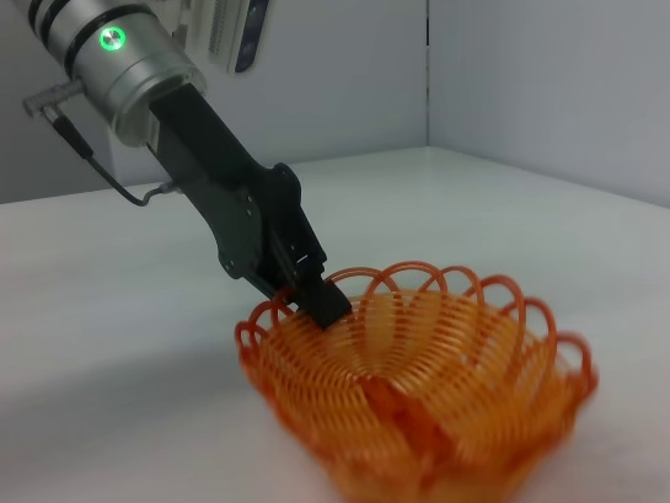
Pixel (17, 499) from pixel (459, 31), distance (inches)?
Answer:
30.5 inches
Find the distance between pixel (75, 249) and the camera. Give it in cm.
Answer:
64.7 centimeters
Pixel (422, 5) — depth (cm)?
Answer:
96.9 centimeters
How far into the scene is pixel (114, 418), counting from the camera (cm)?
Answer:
36.7 centimeters
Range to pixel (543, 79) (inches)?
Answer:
31.6 inches
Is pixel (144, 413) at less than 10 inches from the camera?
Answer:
no
